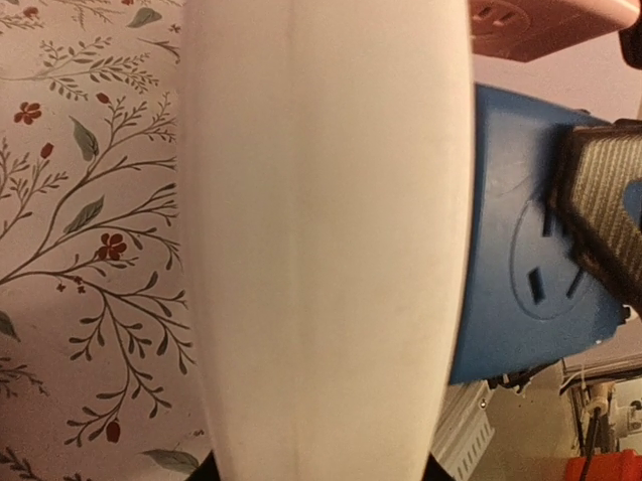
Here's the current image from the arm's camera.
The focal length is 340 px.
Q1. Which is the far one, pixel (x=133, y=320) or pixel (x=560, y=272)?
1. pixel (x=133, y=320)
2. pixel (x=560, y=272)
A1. 1.

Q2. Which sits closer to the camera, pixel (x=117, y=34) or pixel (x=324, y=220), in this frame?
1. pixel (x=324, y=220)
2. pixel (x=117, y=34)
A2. 1.

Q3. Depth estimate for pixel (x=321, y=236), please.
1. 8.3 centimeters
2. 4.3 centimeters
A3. 2.

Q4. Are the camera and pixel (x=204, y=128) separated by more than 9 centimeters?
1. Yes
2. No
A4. 2.

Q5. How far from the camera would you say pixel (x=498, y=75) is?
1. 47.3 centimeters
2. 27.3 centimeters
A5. 1.

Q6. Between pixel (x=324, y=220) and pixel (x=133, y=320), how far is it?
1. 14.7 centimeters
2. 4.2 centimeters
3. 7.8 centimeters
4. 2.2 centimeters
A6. 1.

